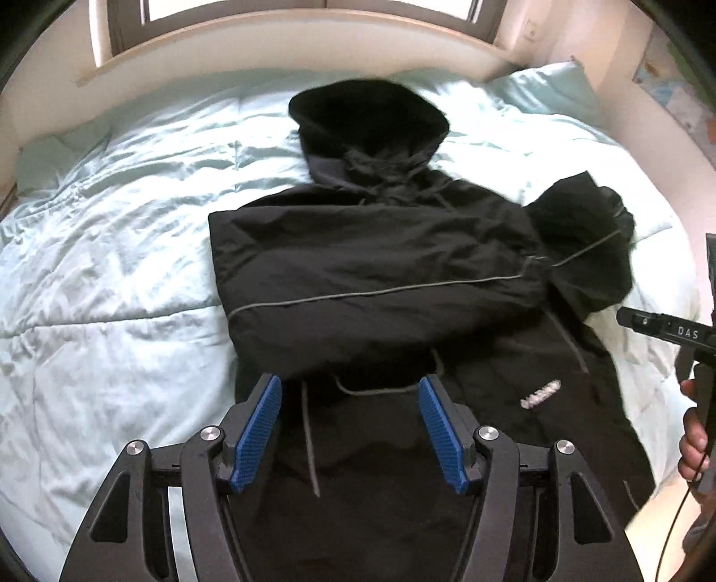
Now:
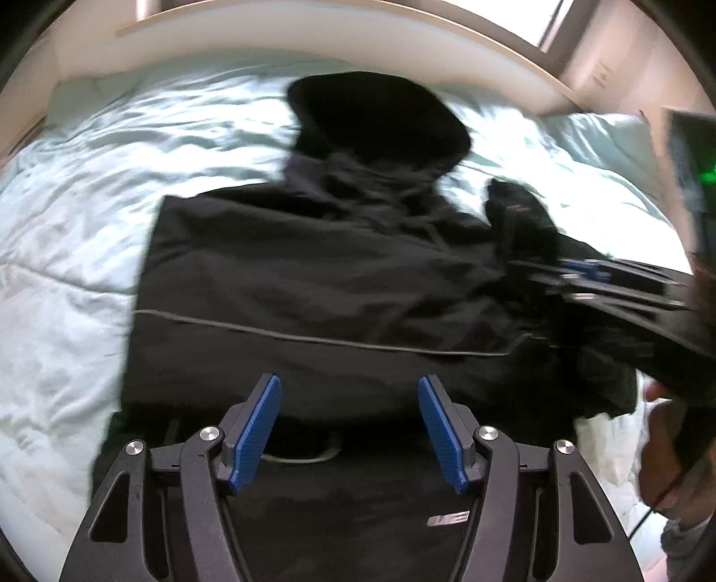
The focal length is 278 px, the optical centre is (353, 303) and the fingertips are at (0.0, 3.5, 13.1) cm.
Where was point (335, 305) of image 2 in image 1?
[400, 263]
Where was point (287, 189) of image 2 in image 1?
[326, 186]
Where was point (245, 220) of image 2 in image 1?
[307, 217]
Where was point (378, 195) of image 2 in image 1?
[393, 179]
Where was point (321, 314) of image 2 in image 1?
[395, 270]
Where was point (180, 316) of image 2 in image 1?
[287, 301]
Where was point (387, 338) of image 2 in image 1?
[444, 275]
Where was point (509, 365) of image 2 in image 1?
[527, 280]
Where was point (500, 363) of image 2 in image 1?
[521, 281]
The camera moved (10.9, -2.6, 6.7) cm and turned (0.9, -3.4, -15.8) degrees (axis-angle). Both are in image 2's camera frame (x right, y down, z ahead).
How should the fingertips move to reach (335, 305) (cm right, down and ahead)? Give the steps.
Same point in image 1: (400, 263)
Lens distortion: small
With the camera's turn undone = (400, 263) rotated by (-0.9, 3.4, 15.8) degrees = (426, 284)
Disparity in x = 426 - 335 = 91 px
Pixels from centre = 426 - 353 = 73 px
Depth = (focal length · move right - pixels from centre · move ahead) / disparity = (278 · 10.9 - 73 · 6.7) / 91 = (3030.2 - 489.1) / 91 = 2541.1 / 91 = 27.9 cm
Right of the camera = (x - centre x) · depth / focal length = (335 - 353) · 27.9 / 278 = -1.8 cm
Down from the camera = (y - centre y) · depth / focal length = (305 - 303) · 27.9 / 278 = 0.2 cm
Offset = (right, down, depth) - fingertips = (-1.8, 0.2, 27.9) - (0.0, 3.5, 13.1) = (-1.8, -3.3, 14.8) cm
Between the fingers? no
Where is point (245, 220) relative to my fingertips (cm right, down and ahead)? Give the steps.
Same point in image 1: (307, 217)
Lens distortion: too large to triangulate
Estimated depth ≈ 27.8 cm
Right of the camera ≈ -11.8 cm
Down from the camera ≈ -9.0 cm
Offset = (right, down, depth) - fingertips = (-11.8, -9.0, 27.8) - (0.0, 3.5, 13.1) = (-11.8, -12.5, 14.7) cm
Between the fingers? no
